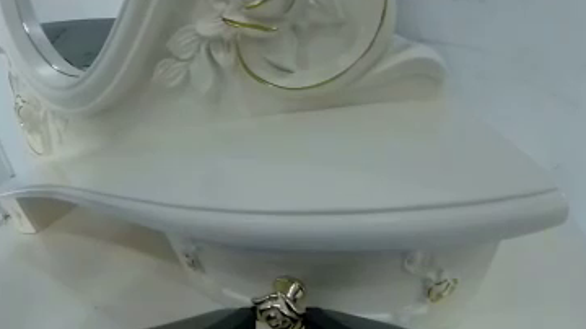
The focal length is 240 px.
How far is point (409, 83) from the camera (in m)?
0.146
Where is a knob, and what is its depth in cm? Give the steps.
Pixel: (284, 308)
Edge pixels: (254, 305), (305, 305)
Size in pixels = 305 - 254 = 51 px
Real size ≈ 2.3 cm
Depth = focal length × real size / size in pixels = 240 × 2.3 / 51 = 10.8 cm
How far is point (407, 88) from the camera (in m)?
0.148
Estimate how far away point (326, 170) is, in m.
0.090
